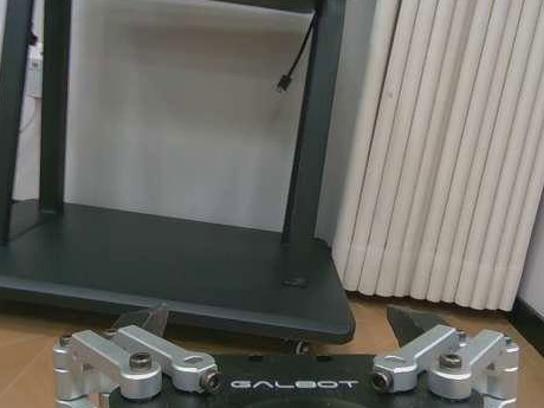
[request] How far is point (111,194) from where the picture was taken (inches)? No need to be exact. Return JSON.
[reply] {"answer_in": 43}
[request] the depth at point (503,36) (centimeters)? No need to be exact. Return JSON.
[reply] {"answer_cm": 86}
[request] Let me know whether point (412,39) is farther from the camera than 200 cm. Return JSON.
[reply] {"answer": false}
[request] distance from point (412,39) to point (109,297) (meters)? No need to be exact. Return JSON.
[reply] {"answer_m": 0.70}
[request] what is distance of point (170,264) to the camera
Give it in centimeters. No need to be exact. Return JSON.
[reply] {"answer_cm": 82}
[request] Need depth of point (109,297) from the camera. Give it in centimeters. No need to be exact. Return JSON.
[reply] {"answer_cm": 67}
